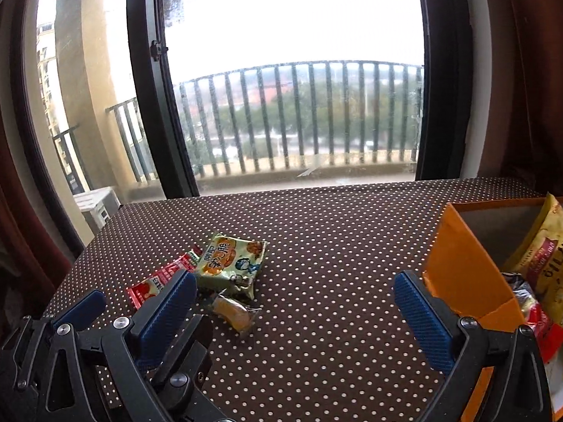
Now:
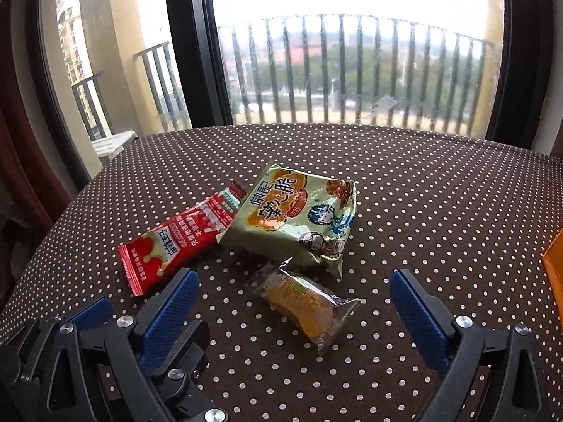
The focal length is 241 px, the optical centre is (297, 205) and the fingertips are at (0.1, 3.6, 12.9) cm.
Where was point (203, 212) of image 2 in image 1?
[178, 266]
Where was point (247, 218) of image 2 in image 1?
[202, 269]
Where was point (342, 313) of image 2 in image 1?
[253, 317]
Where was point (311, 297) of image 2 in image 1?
[235, 308]
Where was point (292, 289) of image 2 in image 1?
[225, 305]
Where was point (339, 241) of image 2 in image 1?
[250, 278]
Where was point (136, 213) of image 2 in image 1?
[133, 268]
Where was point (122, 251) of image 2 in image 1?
[130, 292]
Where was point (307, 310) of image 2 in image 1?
[232, 314]
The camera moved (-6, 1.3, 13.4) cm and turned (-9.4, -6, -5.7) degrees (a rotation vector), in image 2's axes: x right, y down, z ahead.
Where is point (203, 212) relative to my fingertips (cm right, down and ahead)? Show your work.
Match in image 1: (178, 266)
Lens distortion: too large to triangulate
Depth by eye ≈ 20.5 cm
Right of the camera ≈ -8.4 cm
Down from the camera ≈ 0.6 cm
From the fingertips = (right, down, depth) - fingertips = (-8.4, 0.6, 20.5) - (0.1, 3.6, 12.9) = (-8.5, -3.0, 7.6) cm
Between the fingers? no
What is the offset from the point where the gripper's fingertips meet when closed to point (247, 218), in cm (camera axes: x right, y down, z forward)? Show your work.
Match in image 1: (202, 269)
Lens distortion: too large to triangulate
Depth by eye ≈ 17.3 cm
Right of the camera = (x - centre x) × depth / focal length = (247 - 297) × 17.3 / 241 = -3.6 cm
Down from the camera = (y - centre y) × depth / focal length = (218 - 205) × 17.3 / 241 = 0.9 cm
From the fingertips = (right, down, depth) - fingertips = (-3.6, 0.9, 17.3) - (0.1, 3.6, 12.9) = (-3.7, -2.7, 4.4) cm
Between the fingers? no
